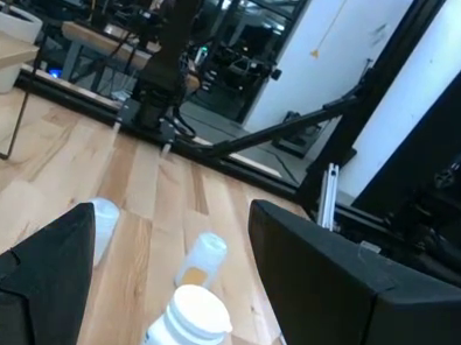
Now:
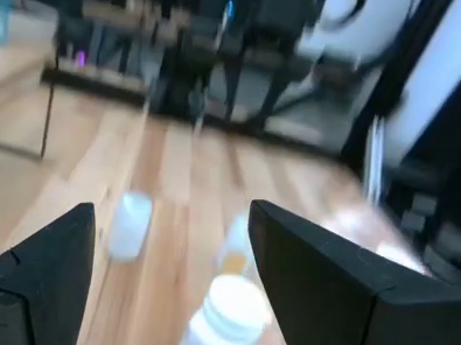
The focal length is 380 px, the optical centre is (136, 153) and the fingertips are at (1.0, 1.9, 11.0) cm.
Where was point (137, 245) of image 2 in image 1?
[99, 251]
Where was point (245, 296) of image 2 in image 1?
[210, 304]
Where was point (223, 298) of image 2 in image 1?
[188, 306]
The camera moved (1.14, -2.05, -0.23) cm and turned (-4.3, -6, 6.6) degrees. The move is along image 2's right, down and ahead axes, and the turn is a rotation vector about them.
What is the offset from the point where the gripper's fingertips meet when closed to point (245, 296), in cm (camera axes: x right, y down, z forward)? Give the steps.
Same point in image 1: (210, 304)
Lens distortion: small
Without the rotation = (210, 304) rotated by (4.3, 6, -6.6) degrees = (265, 264)
Disparity in y = 264 − 296 = -32 px
Pixels from centre = 264 − 153 = 111 px
Depth = (focal length × move down − pixels from centre × move ahead) ÷ disparity = (380 × (-2.05) − 111 × (-0.23)) ÷ (-32) = (-779 − (-25.53)) ÷ (-32) = -753.47 ÷ (-32) = 23.5 cm
Right of the camera = (x − centre x) × depth ÷ focal length = (245 − 136) × 23.5 ÷ 380 = 6.7 cm
Down from the camera = (y − centre y) × depth ÷ focal length = (296 − 153) × 23.5 ÷ 380 = 8.8 cm
From the fingertips = (right, down, depth) − fingertips = (6.7, 8.8, 23.5) − (1.0, 1.9, 11.0) = (5.7, 6.9, 12.5) cm
Would the fingertips close on that exact spot? no
